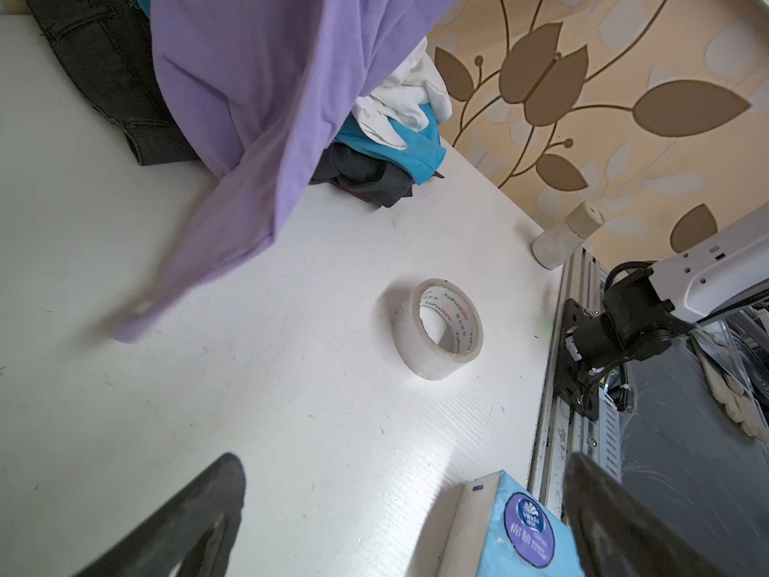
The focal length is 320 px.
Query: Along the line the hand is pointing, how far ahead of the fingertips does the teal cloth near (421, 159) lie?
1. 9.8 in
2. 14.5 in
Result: 2. 14.5 in
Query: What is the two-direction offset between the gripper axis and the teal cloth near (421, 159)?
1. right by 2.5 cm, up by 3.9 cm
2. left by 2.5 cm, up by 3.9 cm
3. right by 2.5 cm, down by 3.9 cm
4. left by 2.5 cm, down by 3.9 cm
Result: 1. right by 2.5 cm, up by 3.9 cm
